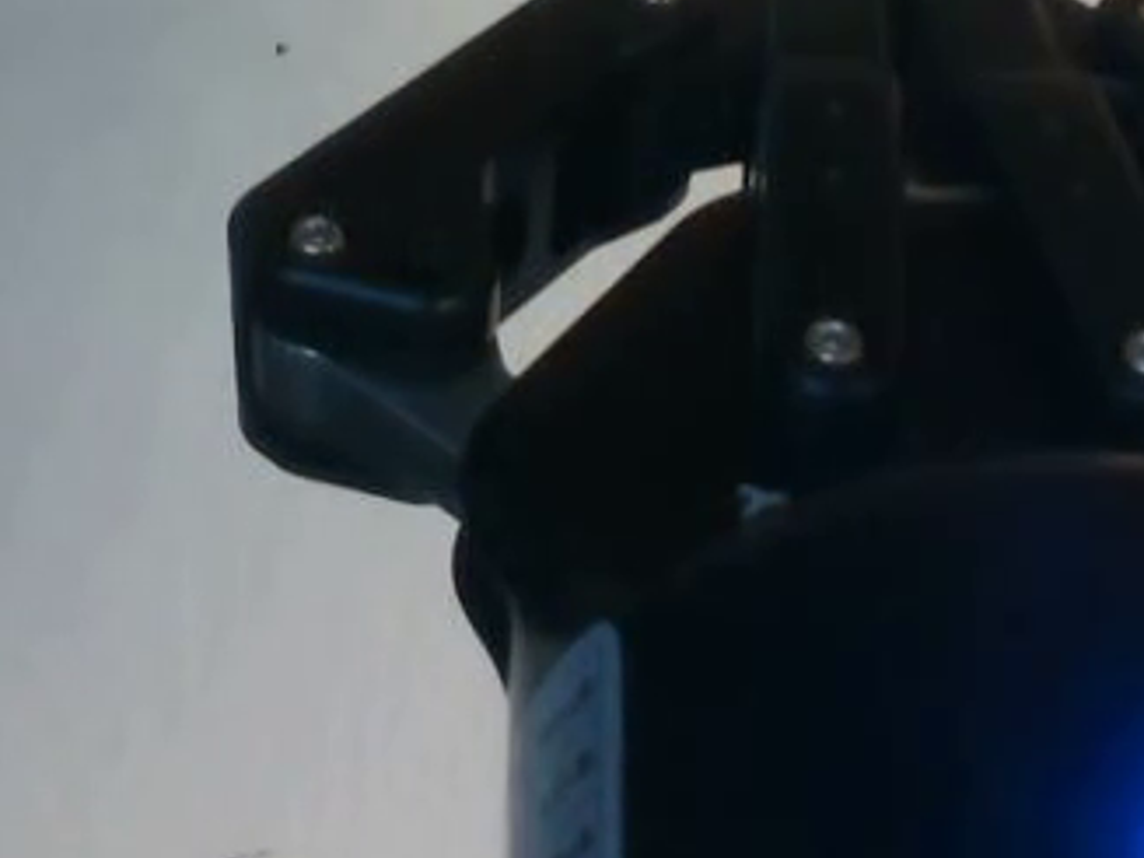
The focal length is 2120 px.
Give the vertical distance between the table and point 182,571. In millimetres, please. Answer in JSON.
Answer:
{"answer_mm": 0}
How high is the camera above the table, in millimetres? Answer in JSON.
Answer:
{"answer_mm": 371}
